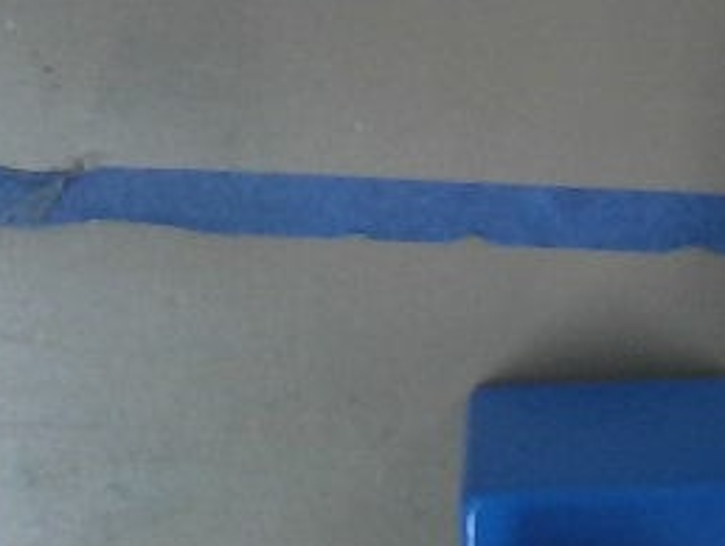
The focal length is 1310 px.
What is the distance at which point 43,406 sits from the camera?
221mm

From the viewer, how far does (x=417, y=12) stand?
0.664 feet

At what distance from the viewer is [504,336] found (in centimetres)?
21.1

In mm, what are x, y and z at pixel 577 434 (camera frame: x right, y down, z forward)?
(31, 23, 188)

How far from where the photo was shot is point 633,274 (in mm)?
207

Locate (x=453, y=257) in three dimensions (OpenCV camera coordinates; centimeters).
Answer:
(1.5, -0.2, 20.9)

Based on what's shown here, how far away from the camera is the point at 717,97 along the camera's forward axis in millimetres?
200

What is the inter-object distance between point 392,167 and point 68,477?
0.07 m

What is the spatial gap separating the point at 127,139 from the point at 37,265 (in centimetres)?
2.5

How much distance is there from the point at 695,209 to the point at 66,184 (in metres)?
0.10

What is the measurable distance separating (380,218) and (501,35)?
33 mm

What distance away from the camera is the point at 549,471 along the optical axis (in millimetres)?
174

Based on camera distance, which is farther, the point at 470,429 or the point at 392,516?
the point at 392,516

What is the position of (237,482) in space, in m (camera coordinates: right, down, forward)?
(-0.021, 0.035, 0.220)

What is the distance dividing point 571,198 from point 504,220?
0.01 meters

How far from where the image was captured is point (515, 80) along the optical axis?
0.20 meters

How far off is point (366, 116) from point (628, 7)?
0.04 meters

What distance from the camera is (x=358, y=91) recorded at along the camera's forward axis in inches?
8.09

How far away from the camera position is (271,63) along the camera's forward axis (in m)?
0.21

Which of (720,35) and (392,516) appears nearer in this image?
(720,35)
